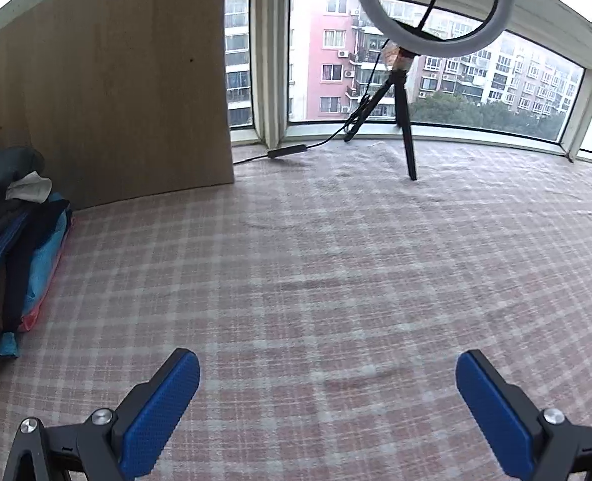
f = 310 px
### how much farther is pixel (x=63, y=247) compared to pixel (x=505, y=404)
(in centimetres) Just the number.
33.8

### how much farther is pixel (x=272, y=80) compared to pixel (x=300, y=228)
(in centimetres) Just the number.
9.9

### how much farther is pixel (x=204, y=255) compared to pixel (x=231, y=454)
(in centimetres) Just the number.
16.7

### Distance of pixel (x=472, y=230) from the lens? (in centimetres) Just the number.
40.4

